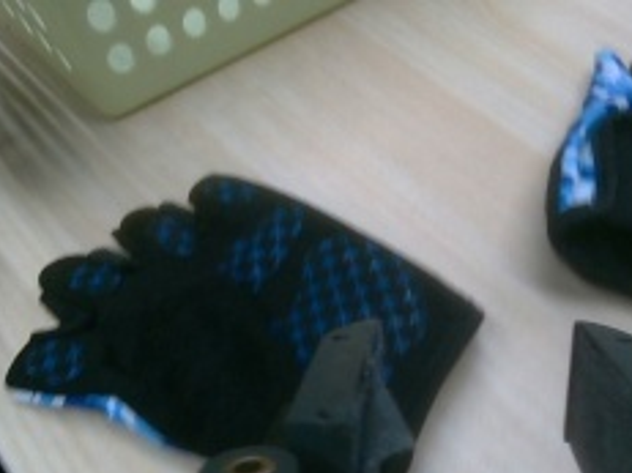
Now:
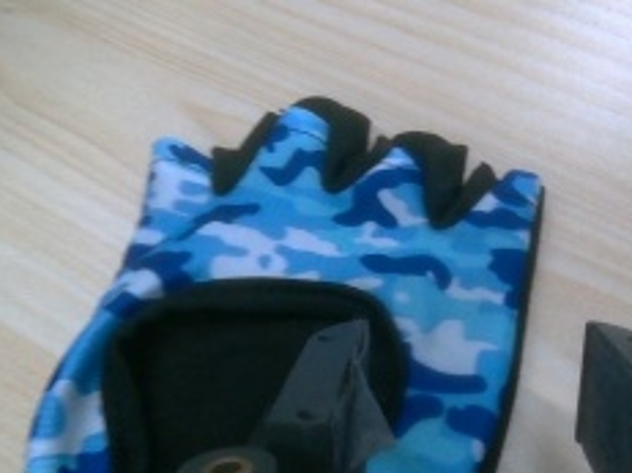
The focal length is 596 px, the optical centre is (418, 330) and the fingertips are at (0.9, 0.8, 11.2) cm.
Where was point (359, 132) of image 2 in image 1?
out of view
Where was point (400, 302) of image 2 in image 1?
out of view
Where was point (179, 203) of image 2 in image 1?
[619, 82]
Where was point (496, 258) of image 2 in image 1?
out of view
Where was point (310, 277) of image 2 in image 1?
out of view
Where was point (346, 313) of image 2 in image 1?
out of view
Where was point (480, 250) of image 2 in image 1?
out of view
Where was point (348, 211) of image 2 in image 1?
out of view
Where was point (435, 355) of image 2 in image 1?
out of view
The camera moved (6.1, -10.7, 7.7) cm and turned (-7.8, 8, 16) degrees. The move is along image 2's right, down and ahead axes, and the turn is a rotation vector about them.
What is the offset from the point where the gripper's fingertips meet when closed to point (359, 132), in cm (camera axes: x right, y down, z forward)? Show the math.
In image 1: out of view, so can't triangulate
Estimated depth ~ 14.3 cm
Right of the camera = (x - centre x) * depth / focal length = (359 - 418) * 14.3 / 596 = -1.4 cm
Down from the camera = (y - centre y) * depth / focal length = (132 - 330) * 14.3 / 596 = -4.8 cm
Offset = (right, down, depth) - fingertips = (-1.4, -4.8, 14.3) - (0.9, 0.8, 11.2) = (-2.3, -5.6, 3.1) cm
Between the fingers? no
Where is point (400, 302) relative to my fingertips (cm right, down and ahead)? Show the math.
In image 1: out of view, so can't triangulate
Estimated depth ~ 12.0 cm
Right of the camera = (x - centre x) * depth / focal length = (400 - 418) * 12.0 / 596 = -0.4 cm
Down from the camera = (y - centre y) * depth / focal length = (302 - 330) * 12.0 / 596 = -0.6 cm
Offset = (right, down, depth) - fingertips = (-0.4, -0.6, 12.0) - (0.9, 0.8, 11.2) = (-1.3, -1.4, 0.8) cm
Between the fingers? maybe
